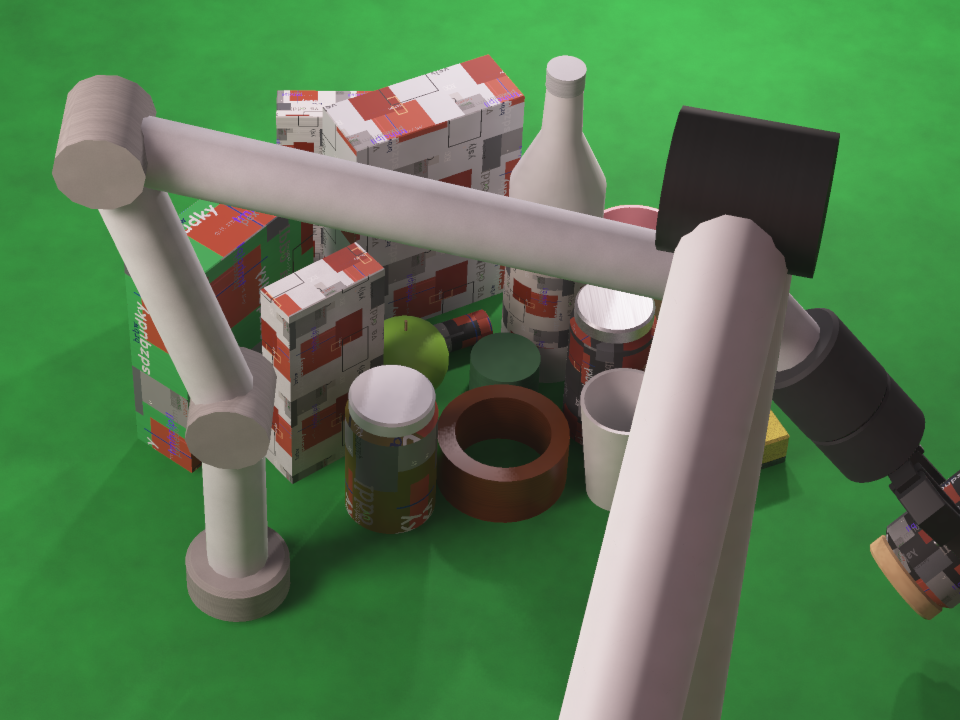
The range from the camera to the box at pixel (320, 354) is 2.07 metres.
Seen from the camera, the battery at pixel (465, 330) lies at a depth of 2.25 metres.
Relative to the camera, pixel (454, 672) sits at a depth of 2.02 metres.
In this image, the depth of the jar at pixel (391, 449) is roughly 2.04 metres.
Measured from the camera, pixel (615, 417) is 2.14 metres away.
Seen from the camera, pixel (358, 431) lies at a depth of 2.05 metres.
